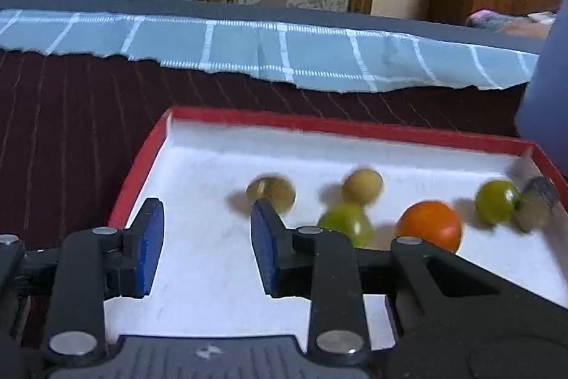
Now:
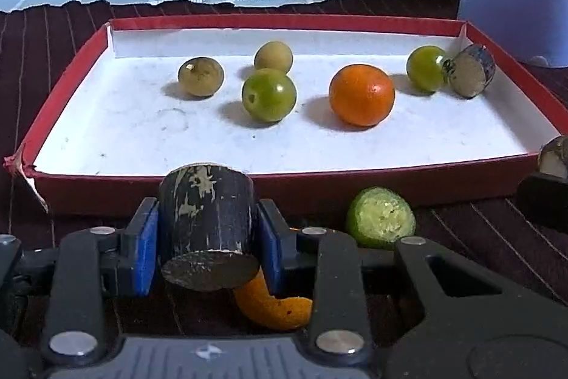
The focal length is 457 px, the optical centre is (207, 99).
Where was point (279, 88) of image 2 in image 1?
[357, 228]
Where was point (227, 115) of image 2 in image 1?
hidden
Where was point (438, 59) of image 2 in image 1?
[509, 195]
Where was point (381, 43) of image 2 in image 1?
[450, 158]
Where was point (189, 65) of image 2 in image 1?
[261, 184]
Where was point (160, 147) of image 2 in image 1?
[227, 282]
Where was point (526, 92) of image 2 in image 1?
out of view
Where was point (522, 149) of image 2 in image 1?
out of view
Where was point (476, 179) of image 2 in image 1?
hidden
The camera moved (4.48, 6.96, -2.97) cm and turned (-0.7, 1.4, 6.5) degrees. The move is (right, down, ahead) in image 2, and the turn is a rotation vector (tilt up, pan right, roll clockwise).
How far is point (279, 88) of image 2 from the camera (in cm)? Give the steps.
Same point in image 1: (357, 228)
Lens distortion: too large to triangulate
Estimated depth ≈ 27.6 cm
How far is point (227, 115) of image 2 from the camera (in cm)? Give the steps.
Same point in image 1: hidden, so can't triangulate
Estimated depth ≈ 29.8 cm
